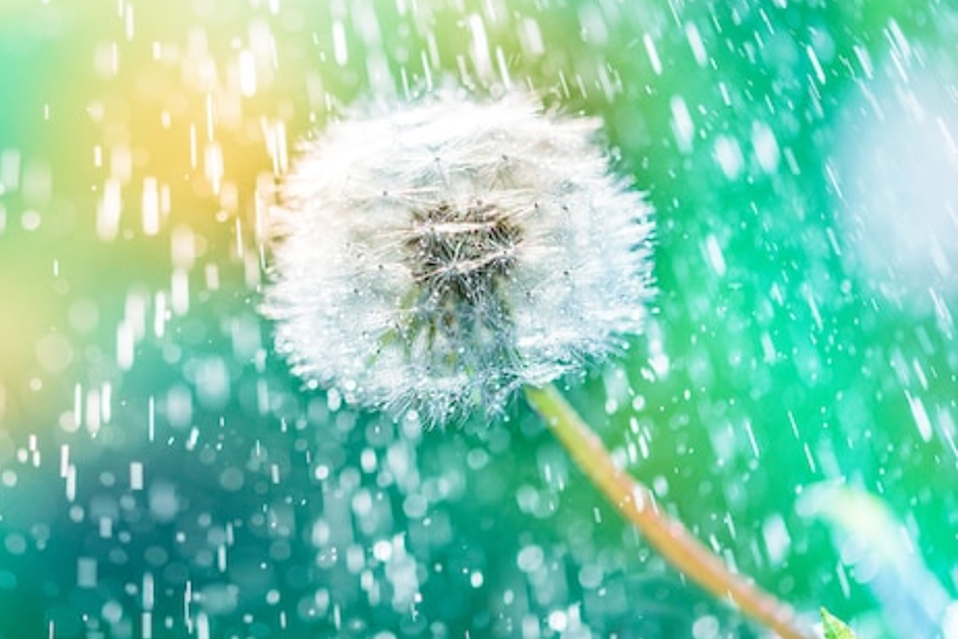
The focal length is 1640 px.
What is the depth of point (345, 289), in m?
0.190
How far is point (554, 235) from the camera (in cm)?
18.8
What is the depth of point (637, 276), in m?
0.185
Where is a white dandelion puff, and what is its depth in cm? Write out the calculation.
Pixel: (457, 256)
Edge pixels: (270, 289), (647, 227)
Apparent size = sqrt((647 - 270)**2 + (289 - 227)**2) = 382 px
Physical size ~ 4.4 cm
Distance = focal length * physical size / apparent size = 1640 * 4.4 / 382 = 18.9 cm
